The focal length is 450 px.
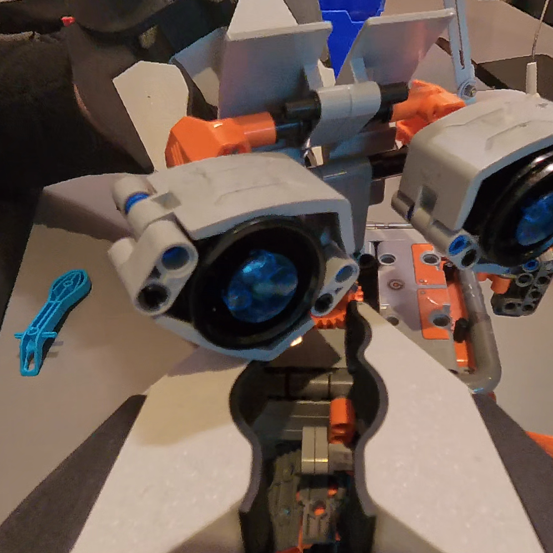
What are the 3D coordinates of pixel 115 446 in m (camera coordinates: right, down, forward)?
(-0.029, 0.031, 0.079)

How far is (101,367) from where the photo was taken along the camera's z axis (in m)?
0.30

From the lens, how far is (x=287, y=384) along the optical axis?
131mm

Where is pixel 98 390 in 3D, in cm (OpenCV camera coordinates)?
(-11.2, 7.5, 28.5)

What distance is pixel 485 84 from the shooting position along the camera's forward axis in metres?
0.58

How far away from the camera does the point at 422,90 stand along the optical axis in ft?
0.41

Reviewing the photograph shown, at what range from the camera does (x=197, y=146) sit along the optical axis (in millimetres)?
114

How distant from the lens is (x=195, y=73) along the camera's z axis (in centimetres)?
20.6

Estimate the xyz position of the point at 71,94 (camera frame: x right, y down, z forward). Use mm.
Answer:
(-135, -117, 337)

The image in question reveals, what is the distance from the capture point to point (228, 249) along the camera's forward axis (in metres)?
0.09

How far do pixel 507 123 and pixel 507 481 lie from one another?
83mm

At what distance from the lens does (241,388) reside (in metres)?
0.10

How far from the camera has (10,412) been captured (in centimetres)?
28.0
